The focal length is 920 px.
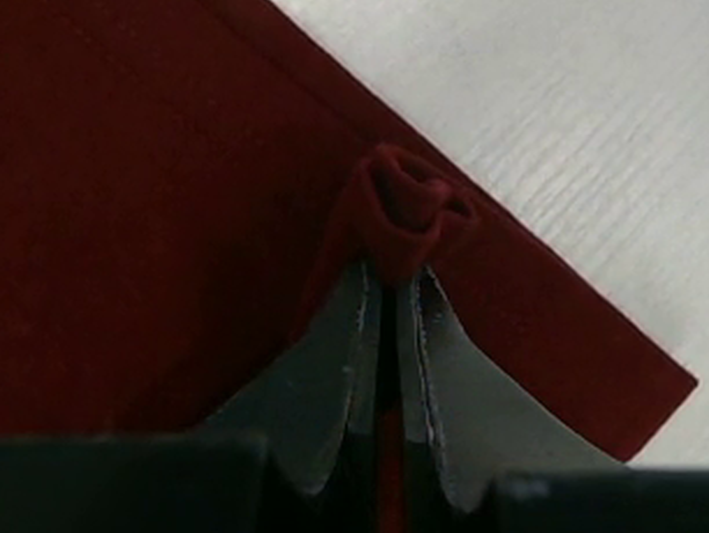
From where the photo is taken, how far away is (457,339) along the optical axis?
0.361ft

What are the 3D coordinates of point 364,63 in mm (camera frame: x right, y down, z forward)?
(2, -39, 173)

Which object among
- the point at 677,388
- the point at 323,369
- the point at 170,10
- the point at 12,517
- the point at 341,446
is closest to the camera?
the point at 12,517

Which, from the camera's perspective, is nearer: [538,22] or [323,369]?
[323,369]

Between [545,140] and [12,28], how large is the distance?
103 millimetres

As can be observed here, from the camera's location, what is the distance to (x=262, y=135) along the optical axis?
6.80 inches

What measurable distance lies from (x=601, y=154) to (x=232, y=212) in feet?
0.24

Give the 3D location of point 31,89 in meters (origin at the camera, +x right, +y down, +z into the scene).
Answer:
(-0.059, -0.033, 0.168)

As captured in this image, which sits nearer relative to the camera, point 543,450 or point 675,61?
point 543,450

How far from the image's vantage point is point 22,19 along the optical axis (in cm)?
16.5

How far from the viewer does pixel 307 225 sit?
0.18m

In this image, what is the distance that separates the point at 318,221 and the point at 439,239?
0.03m

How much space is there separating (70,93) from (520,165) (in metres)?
0.09

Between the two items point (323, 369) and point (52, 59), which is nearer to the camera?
point (323, 369)

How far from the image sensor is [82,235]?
173 millimetres

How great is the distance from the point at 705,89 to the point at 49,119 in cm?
12.9

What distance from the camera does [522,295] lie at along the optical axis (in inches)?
7.18

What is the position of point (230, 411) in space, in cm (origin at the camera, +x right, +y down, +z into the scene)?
(-1.2, 1.4, 9.0)

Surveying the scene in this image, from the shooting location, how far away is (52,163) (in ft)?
0.56

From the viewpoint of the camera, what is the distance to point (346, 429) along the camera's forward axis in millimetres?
84

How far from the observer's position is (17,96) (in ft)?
0.55

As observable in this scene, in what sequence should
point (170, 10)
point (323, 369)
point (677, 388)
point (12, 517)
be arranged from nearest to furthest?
1. point (12, 517)
2. point (323, 369)
3. point (170, 10)
4. point (677, 388)
